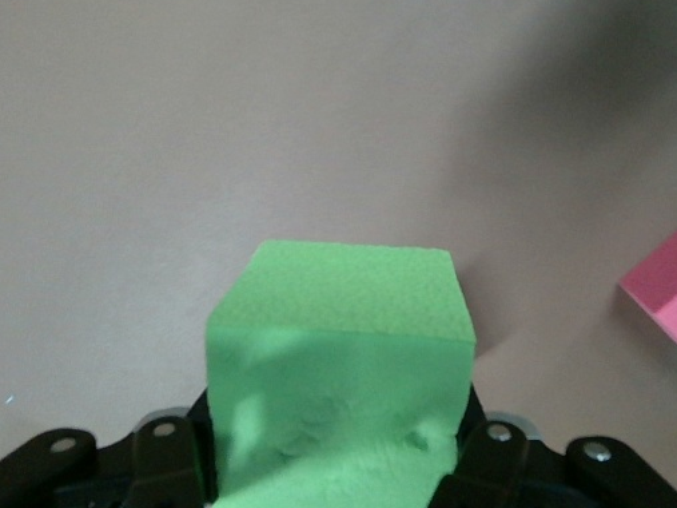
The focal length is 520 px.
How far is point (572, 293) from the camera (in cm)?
35.8
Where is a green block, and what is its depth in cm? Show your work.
Pixel: (342, 344)
Edge pixels: (208, 378), (470, 378)
Size in the image = 470 − 208 = 262 px
Actual size ≈ 5.8 cm
Distance from the camera = focal length × actual size / size in the image = 520 × 5.8 / 262 = 11.5 cm
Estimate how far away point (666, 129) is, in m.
0.334
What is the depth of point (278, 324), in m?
0.113
